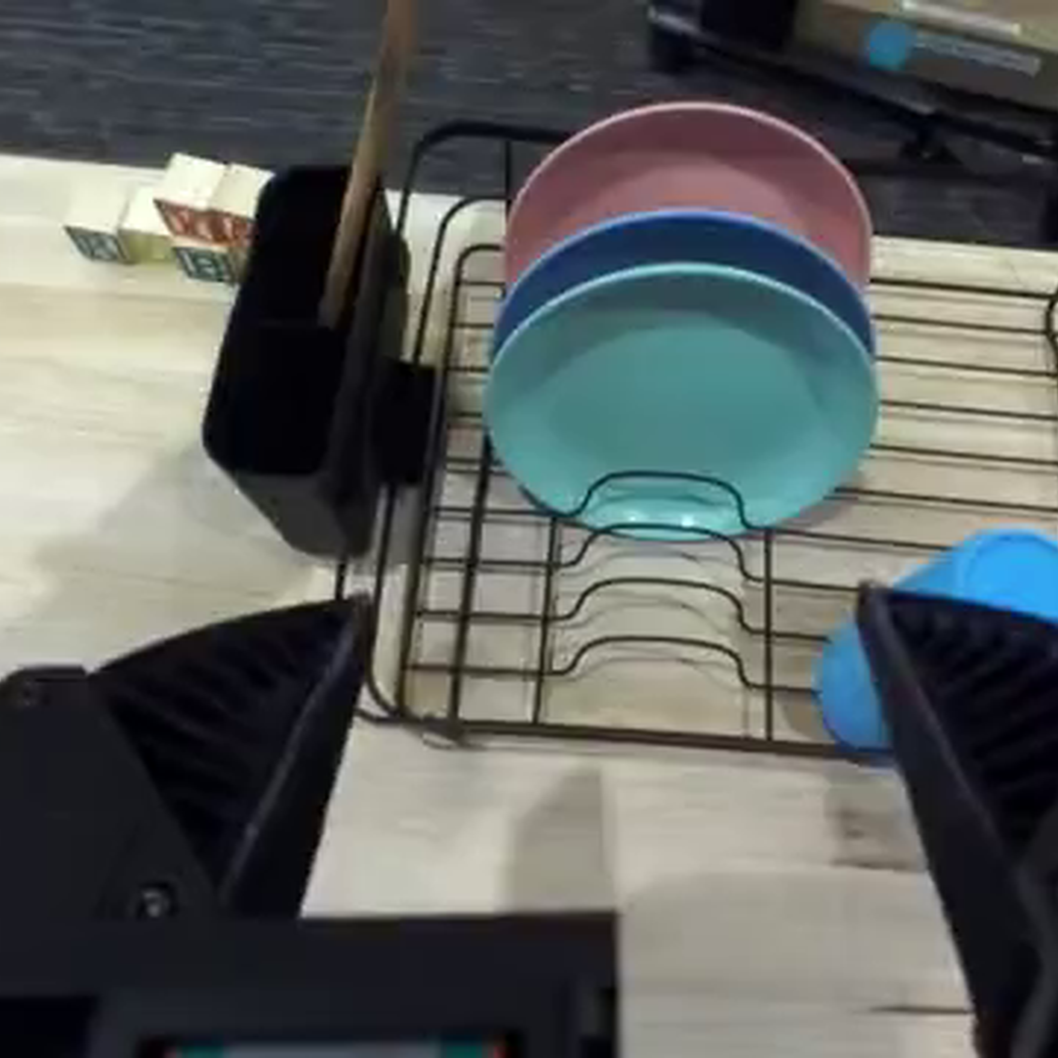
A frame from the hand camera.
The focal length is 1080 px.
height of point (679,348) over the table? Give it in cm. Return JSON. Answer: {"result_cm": 10.6}
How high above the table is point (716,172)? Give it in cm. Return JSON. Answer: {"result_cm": 13.0}
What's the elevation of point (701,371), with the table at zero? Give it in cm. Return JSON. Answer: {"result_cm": 9.5}
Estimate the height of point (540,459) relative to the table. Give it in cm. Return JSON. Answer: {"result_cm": 4.8}
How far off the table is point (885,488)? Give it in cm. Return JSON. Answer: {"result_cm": 0.0}
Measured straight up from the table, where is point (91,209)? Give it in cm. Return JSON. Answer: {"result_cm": 3.0}
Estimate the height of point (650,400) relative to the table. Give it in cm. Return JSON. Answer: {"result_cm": 7.5}
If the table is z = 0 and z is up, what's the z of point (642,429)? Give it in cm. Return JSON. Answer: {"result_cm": 5.6}
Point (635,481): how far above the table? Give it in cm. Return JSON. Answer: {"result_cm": 2.9}
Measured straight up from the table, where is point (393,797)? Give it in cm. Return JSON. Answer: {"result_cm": 0.0}
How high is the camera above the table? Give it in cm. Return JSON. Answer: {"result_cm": 51.2}
